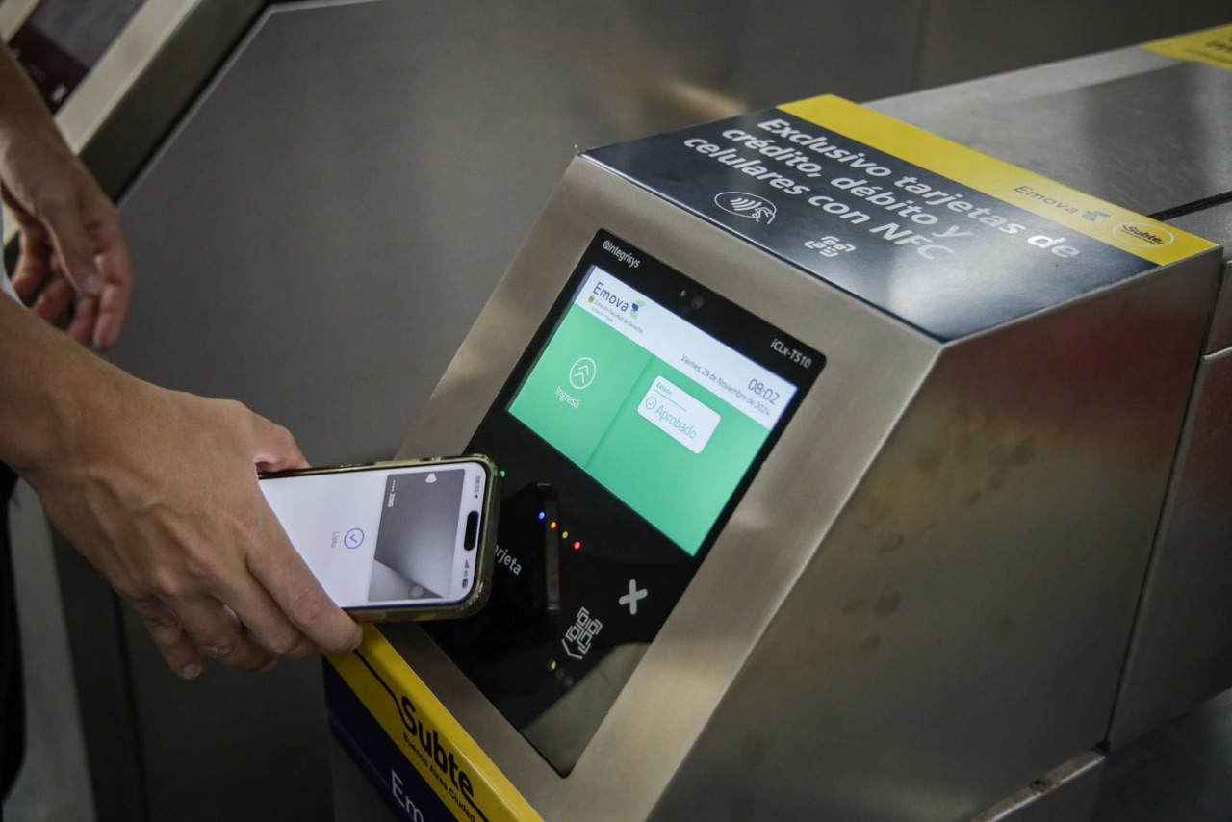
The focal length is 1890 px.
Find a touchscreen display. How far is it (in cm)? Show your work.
Location: (614, 483)
Endpoints: (518, 728), (691, 280)
Size in the image = √((691 - 518)² + (728 - 280)²) = 480 px
Real size ≈ 22.7 cm
Depth = focal length × real size / size in the image = 1890 × 22.7 / 480 = 89.4 cm
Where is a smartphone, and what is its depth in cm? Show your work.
Location: (393, 532)
Endpoints: (275, 513), (494, 548)
Size in the image = √((494 - 275)² + (548 - 513)²) = 222 px
Real size ≈ 10.8 cm
Depth = focal length × real size / size in the image = 1890 × 10.8 / 222 = 91.9 cm
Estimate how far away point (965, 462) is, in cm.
81.7
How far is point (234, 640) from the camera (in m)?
0.95
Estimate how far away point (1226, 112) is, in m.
1.08
